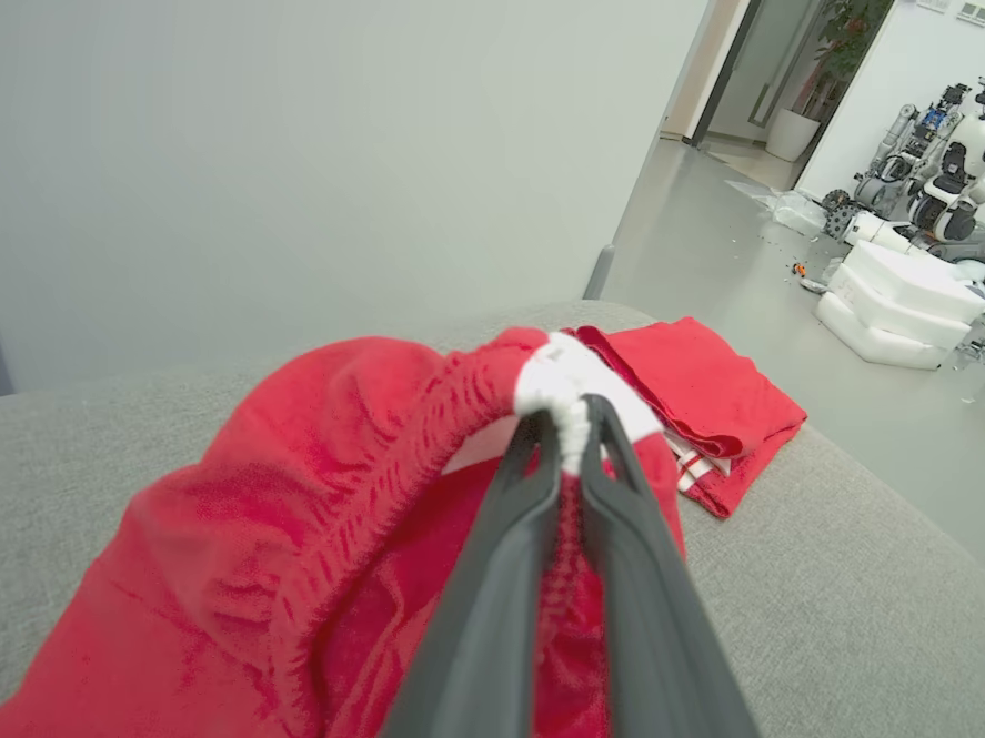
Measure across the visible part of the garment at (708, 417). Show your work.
Actual span ≈ 15.0 cm
Edge pixels: (620, 332), (762, 469)
Span in pixels = √((762 - 620)² + (469 - 332)²) = 197 px
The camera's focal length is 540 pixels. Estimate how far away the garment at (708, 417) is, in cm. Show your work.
Depth = focal length · actual span / span in pixels = 540 · 15.0 / 197 = 41.1 cm
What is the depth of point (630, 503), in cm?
7.8
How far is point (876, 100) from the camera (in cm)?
322.9
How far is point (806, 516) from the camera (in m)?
0.386
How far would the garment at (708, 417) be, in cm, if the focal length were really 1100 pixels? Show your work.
Depth = focal length · actual span / span in pixels = 1100 · 15.0 / 197 = 83.8 cm
